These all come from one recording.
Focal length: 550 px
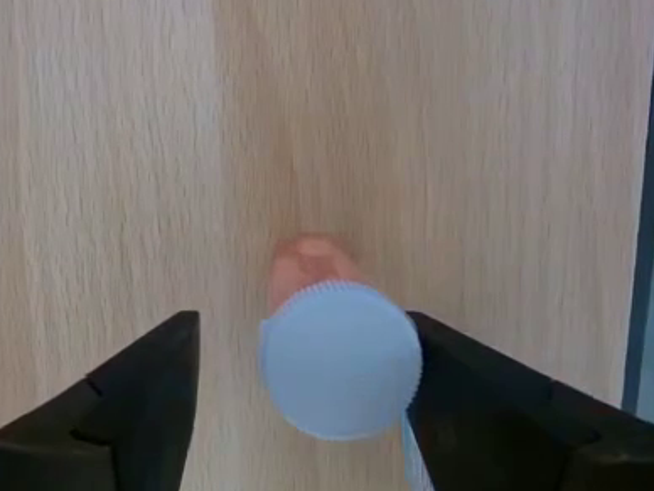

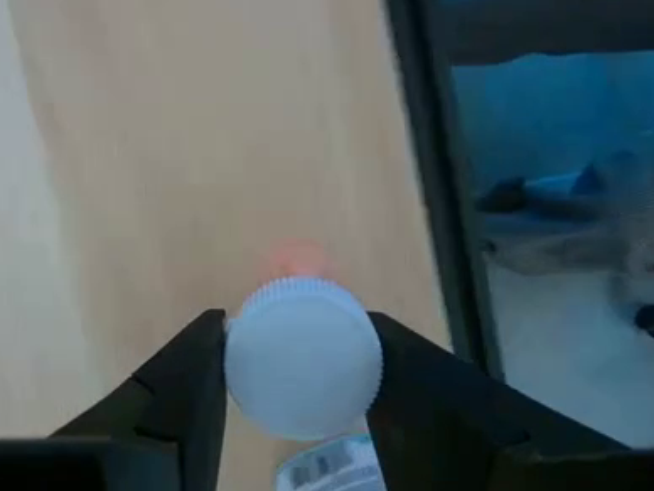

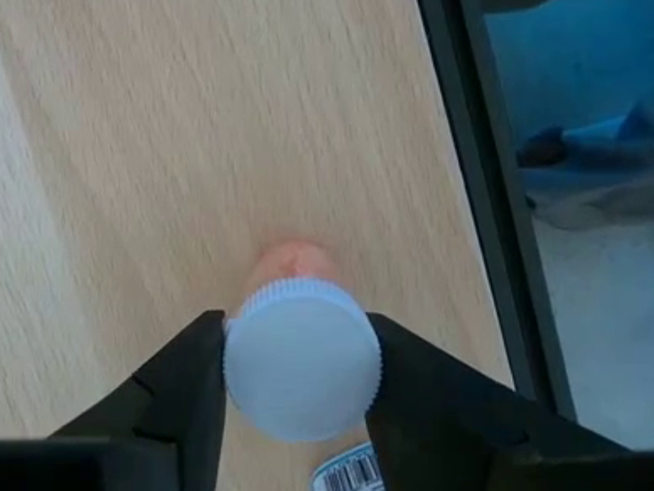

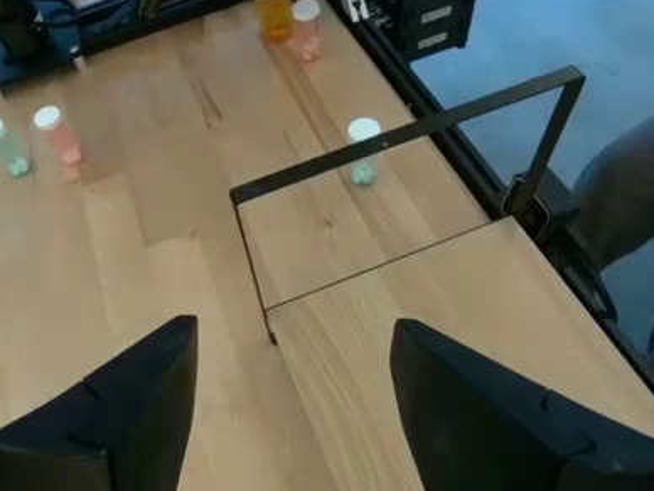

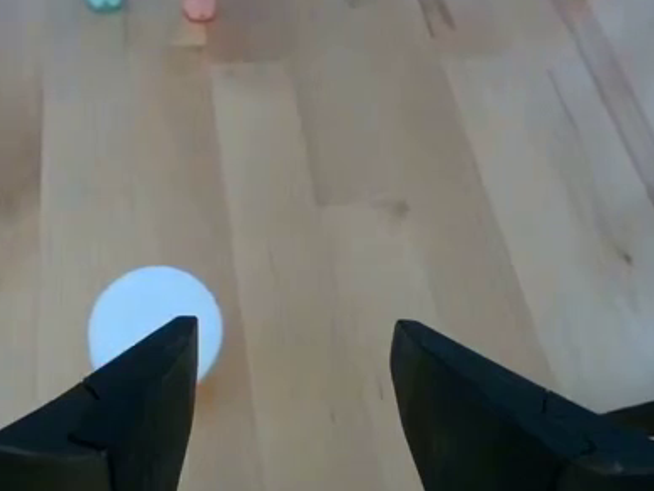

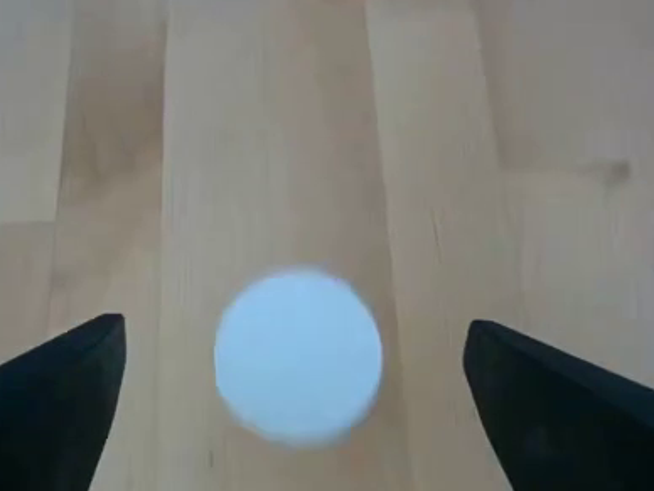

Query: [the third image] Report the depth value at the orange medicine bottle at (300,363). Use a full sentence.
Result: The camera is separated from the orange medicine bottle at (300,363) by 92 mm.
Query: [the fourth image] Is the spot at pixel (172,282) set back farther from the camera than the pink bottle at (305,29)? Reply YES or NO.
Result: NO
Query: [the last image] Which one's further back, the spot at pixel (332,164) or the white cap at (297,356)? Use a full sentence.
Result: Between the spot at pixel (332,164) and the white cap at (297,356), the one lying at greater depth is the spot at pixel (332,164).
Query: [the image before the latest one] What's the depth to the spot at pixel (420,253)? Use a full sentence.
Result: The spot at pixel (420,253) is at a depth of 288 mm.
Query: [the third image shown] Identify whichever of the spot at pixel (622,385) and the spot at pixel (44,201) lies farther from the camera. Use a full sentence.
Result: Of the spot at pixel (622,385) and the spot at pixel (44,201), the one with the larger depth is the spot at pixel (622,385).
